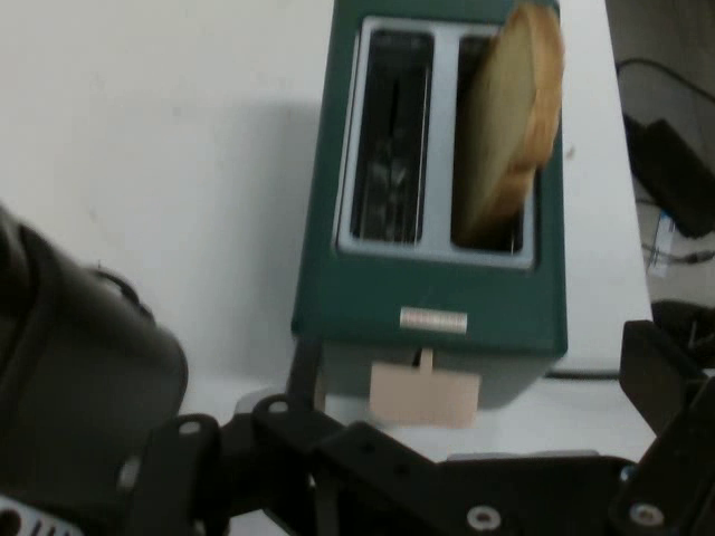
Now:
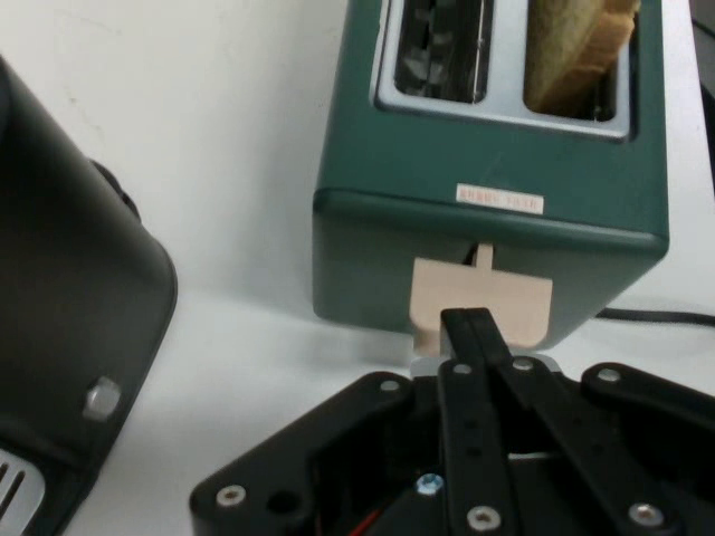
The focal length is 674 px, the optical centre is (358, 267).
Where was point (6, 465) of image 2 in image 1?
[54, 528]
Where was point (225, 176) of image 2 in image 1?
[224, 268]
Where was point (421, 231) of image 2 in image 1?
[375, 347]
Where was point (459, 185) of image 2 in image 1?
[402, 310]
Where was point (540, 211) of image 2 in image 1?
[464, 329]
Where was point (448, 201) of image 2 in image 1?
[393, 327]
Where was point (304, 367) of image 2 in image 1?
hidden
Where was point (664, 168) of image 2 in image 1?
[559, 291]
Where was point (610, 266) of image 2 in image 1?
[523, 367]
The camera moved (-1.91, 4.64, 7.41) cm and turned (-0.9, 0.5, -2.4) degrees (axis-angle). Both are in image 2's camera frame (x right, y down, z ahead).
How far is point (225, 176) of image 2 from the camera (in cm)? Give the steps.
In image 1: (224, 268)
Lens distortion: small
Without the rotation = (224, 268) rotated by (0.9, -0.5, 2.4) degrees = (218, 252)
Disparity in y = 252 - 176 = 76 px
Pixels from centre = 252 - 267 = -15 px
Depth = (focal length · move down - pixels from centre · move ahead) / disparity = (674 · 4.64 - (-15) · 7.41) / 76 = (3127.36 - (-111.15)) / 76 = 3238.51 / 76 = 42.6 cm
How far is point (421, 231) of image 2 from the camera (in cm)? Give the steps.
In image 1: (375, 347)
Lens distortion: small
Without the rotation = (375, 347) rotated by (0.9, -0.5, 2.4) degrees = (366, 337)
Disparity in y = 337 - 231 = 106 px
Pixels from centre = 337 - 267 = 70 px
Depth = (focal length · move down - pixels from centre · move ahead) / disparity = (674 · 4.64 - 70 · 7.41) / 106 = (3127.36 - 518.7) / 106 = 2608.66 / 106 = 24.6 cm
